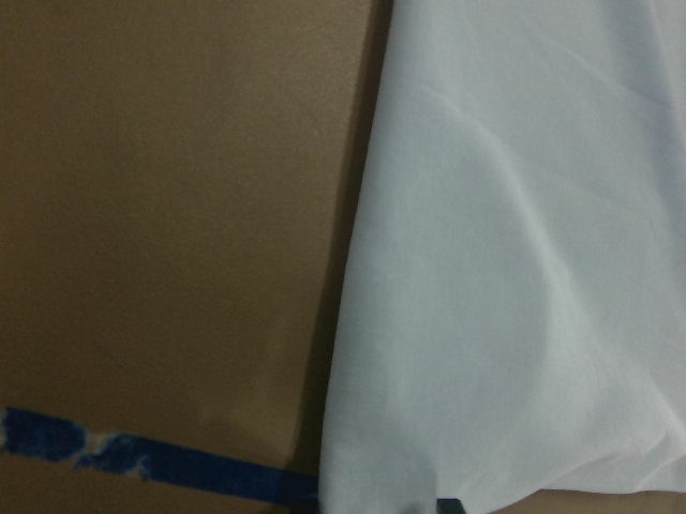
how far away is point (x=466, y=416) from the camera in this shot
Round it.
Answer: Looks like 19 centimetres.
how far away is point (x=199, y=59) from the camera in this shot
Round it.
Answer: Looks like 13 centimetres.
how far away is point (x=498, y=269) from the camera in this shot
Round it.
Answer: Looks like 20 centimetres.
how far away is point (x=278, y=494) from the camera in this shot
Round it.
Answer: Looks like 15 centimetres.
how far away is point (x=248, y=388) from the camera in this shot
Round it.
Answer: Looks like 15 centimetres.
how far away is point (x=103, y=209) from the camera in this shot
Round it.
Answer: Looks like 12 centimetres.
